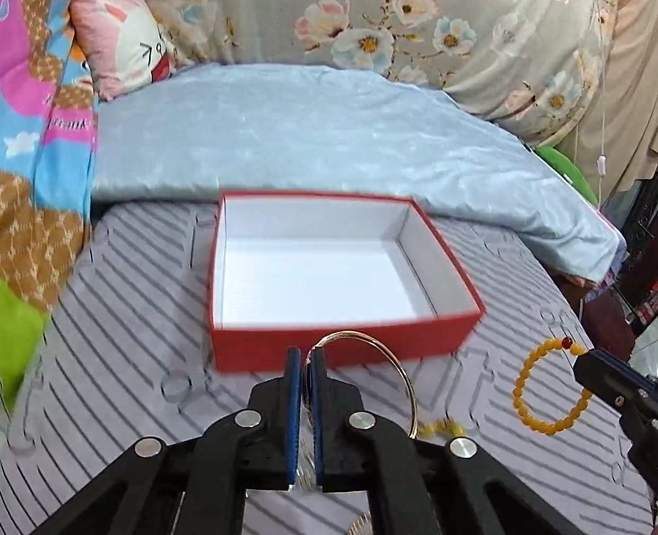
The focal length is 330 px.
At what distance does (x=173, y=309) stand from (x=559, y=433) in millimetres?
416

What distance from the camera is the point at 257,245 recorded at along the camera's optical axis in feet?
1.216

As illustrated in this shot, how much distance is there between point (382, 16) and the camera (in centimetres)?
85.2

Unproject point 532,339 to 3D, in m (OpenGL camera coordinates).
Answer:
(0.248, -0.086, -0.331)

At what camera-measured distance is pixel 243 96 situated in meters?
0.704

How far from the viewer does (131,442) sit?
0.602 feet

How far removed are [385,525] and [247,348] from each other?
0.635ft

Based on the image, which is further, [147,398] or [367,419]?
[147,398]

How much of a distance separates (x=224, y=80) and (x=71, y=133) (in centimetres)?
56.2

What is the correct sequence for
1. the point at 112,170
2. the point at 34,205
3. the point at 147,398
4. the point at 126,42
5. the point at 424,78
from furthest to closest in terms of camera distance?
the point at 424,78
the point at 126,42
the point at 112,170
the point at 34,205
the point at 147,398

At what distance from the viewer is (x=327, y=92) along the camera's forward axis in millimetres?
855

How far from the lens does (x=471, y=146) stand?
74.5 centimetres

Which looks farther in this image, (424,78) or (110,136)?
(424,78)

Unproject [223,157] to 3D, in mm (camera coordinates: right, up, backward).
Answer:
(-154, 163, -443)

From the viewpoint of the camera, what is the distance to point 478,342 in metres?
0.319

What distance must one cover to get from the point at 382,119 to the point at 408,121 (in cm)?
8.8

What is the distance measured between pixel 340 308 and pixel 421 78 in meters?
1.112

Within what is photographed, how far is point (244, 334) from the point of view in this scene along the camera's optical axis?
214 mm

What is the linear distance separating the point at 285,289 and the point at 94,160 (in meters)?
0.376

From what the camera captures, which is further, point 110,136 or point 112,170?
point 110,136

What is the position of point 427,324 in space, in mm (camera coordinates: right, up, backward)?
(78, -44, -246)

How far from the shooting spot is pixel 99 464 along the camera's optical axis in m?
0.161

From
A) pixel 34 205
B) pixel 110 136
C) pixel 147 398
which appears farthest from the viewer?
pixel 110 136
